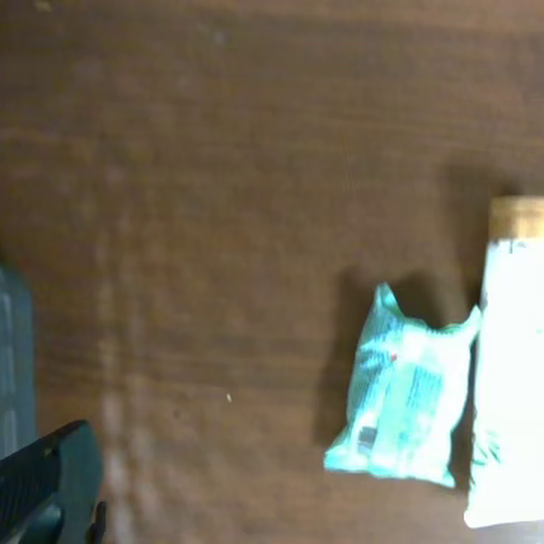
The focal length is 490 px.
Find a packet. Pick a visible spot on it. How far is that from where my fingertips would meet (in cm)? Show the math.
Where the fingertips would meet: pixel (339, 446), depth ≈ 9.5 cm
Packet: pixel (408, 384), depth ≈ 31.1 cm
Ahead = object depth − fingertip depth = 31.1 − 9.5 = 21.6 cm
Right of the fingertips ≈ 4.1 cm
Down from the fingertips ≈ 3.7 cm
Straight-line distance = √(ahead² + right² + down²) = √(21.6² + 4.1² + 3.7²) = 22.3 cm
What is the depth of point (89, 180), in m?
0.343
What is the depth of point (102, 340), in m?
0.334
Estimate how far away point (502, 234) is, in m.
0.313
